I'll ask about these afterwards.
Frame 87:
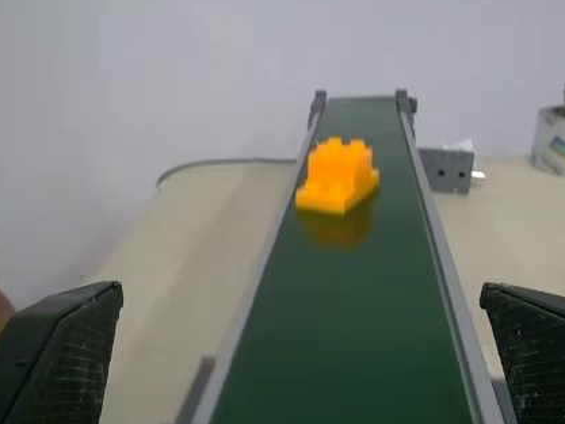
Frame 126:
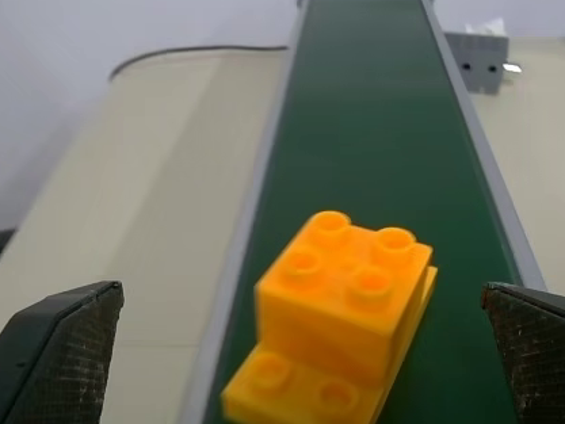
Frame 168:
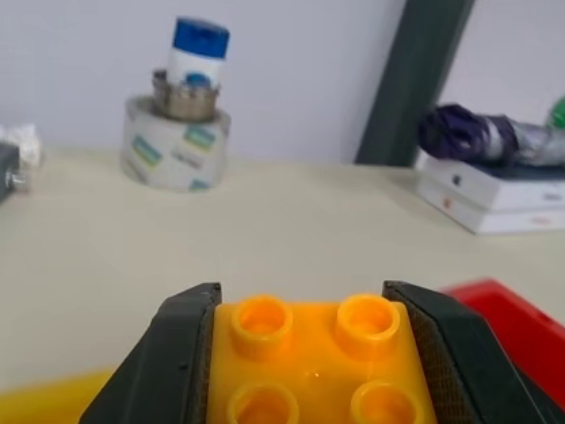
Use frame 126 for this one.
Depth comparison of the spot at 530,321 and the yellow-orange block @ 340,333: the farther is the yellow-orange block @ 340,333.
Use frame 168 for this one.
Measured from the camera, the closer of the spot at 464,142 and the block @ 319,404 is the block @ 319,404.
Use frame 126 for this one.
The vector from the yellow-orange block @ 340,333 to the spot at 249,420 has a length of 3 cm.
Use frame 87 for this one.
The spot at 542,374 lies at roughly 8 cm from the camera.
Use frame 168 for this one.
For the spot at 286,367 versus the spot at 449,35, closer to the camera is the spot at 286,367.
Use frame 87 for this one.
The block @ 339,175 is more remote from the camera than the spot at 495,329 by 22 cm.
